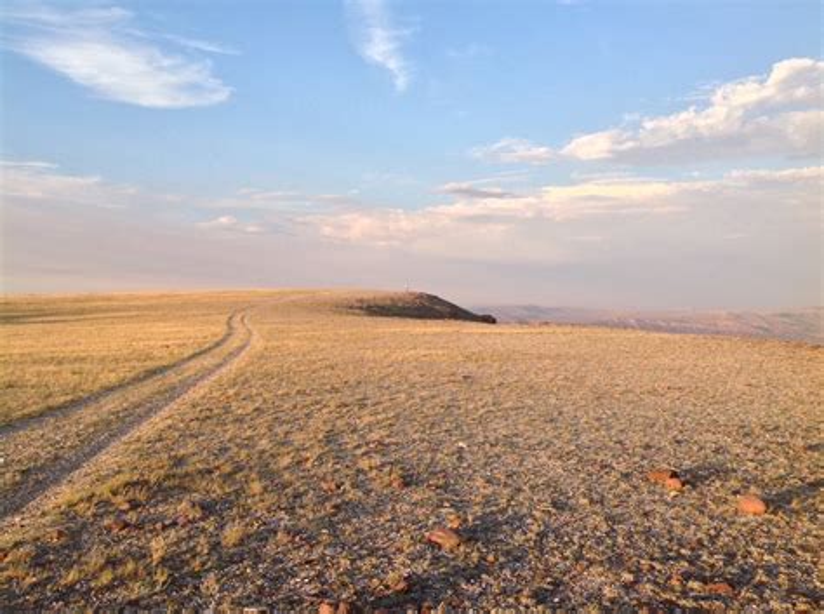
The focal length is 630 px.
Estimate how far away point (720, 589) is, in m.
7.613
